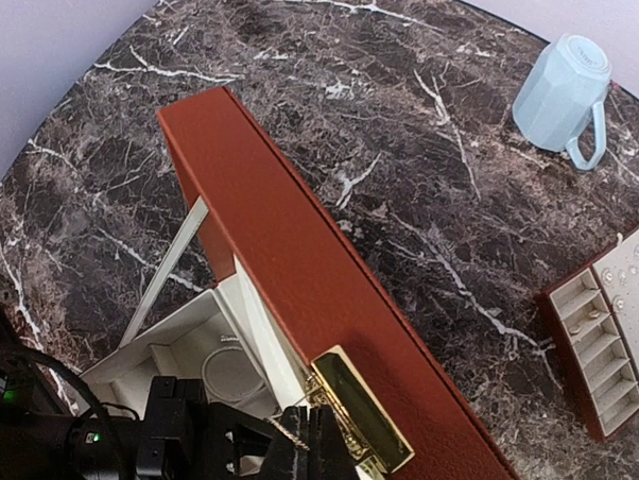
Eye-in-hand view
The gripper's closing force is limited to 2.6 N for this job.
### What's the as-the-crow-flies distance from the mixed jewelry at pixel 609,275 to pixel 128,460?
0.390 m

### How far away from the viewer does pixel 334,93 sit?
0.377 m

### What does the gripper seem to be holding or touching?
It seems to be holding a thin gold-colored chain between its fingers.

### In this picture, how far from the camera is the slotted tray at pixel 582,341?
0.255 m

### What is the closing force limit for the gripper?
2.6 N

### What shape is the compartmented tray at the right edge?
Rectangular, with straight sides

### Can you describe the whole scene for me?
A reddish-brown jewelry box stands open on a dark marbled surface with pale veins, with a black gripper close to its gold-colored fitting. A light blue mug is upside down in the upper right, and a compartmented tray with small jewelry sits at the right edge.

### i need the depth for the gold clasp at pixel 361,405
0.085 m

